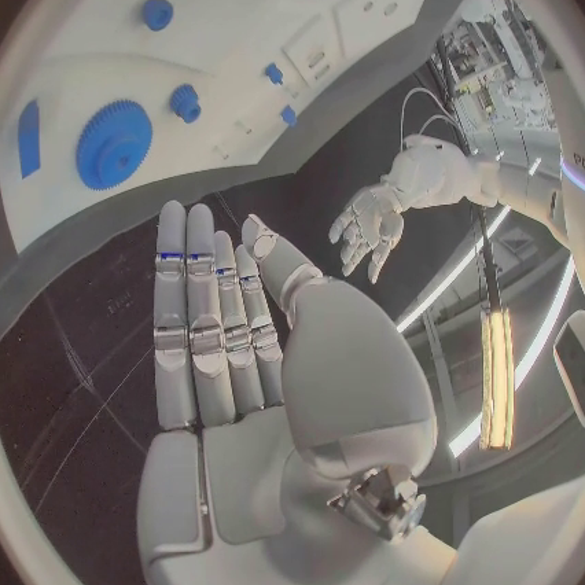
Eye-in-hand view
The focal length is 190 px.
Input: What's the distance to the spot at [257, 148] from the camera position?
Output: approximately 30 cm
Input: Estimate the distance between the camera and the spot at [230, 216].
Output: approximately 96 cm
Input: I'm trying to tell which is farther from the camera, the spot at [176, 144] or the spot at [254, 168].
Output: the spot at [254, 168]
